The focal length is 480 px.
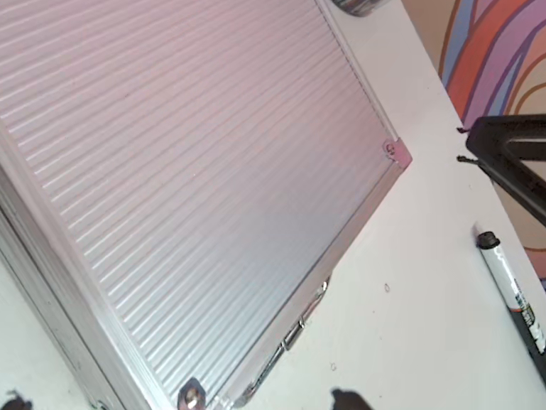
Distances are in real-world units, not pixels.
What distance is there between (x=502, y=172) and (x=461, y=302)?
20.1 cm

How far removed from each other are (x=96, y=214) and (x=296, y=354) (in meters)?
0.17

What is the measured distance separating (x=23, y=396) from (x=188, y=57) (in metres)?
0.15

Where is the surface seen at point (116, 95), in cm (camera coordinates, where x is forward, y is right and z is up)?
(17.0, -6.0, 3.9)

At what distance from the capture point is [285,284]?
21.1cm

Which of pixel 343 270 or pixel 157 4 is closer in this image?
pixel 157 4

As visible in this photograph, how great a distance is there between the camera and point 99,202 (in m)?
0.16

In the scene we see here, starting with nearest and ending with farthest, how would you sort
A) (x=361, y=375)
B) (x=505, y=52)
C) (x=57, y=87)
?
(x=57, y=87) → (x=361, y=375) → (x=505, y=52)

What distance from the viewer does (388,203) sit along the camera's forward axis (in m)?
0.39

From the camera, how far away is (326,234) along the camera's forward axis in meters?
0.23

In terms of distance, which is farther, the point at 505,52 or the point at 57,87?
the point at 505,52

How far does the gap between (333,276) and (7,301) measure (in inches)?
8.06

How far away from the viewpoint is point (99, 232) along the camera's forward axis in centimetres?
15.8

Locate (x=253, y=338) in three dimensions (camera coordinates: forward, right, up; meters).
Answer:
(0.195, -0.009, -0.048)

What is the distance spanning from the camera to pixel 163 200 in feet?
0.58

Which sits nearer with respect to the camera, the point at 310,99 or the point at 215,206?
the point at 215,206

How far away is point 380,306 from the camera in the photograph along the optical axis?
356 mm

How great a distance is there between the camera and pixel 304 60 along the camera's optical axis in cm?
25.1

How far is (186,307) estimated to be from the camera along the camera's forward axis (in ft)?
0.58

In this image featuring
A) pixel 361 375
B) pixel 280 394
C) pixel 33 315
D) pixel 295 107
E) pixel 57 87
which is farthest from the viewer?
pixel 361 375

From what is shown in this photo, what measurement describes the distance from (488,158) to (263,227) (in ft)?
0.38

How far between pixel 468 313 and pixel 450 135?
0.15 metres

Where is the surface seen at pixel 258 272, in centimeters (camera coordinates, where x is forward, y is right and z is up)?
(20.3, -0.8, -2.5)
